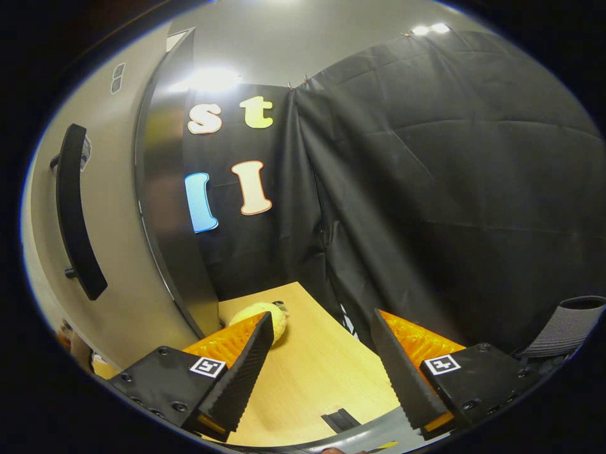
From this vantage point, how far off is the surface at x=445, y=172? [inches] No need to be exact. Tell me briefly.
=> Measured from the camera, the surface at x=445, y=172 is 19 in away.
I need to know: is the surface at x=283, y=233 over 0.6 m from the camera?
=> yes
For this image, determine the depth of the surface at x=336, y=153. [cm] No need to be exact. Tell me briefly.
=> From the lens, the surface at x=336, y=153 is about 89 cm away.
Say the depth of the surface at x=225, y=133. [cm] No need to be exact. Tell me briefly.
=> The range from the camera to the surface at x=225, y=133 is 90 cm.
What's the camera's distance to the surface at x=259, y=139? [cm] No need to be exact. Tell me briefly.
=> The camera is separated from the surface at x=259, y=139 by 104 cm.
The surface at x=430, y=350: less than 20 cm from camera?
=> yes
